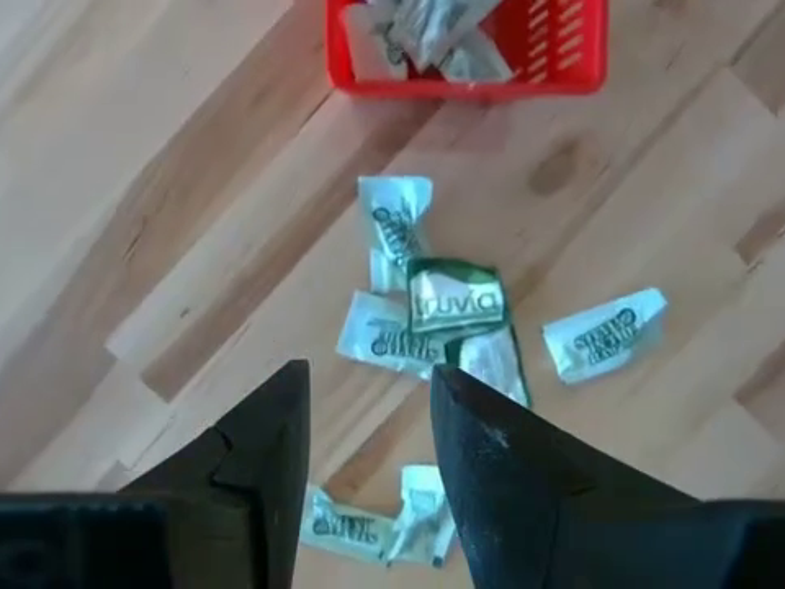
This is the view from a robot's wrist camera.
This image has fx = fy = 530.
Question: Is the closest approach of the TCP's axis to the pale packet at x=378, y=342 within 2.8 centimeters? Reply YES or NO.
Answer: NO

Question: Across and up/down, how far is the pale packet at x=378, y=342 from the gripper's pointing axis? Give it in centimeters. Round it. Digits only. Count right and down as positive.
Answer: [1, 6]

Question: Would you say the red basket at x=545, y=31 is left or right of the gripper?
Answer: right

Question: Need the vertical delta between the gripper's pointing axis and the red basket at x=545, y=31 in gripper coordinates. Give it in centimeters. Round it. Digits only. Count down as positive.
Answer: -9

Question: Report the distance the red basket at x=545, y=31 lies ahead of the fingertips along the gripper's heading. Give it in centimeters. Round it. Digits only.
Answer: 18

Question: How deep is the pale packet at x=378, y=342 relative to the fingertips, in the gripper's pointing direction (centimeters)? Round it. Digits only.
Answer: 15

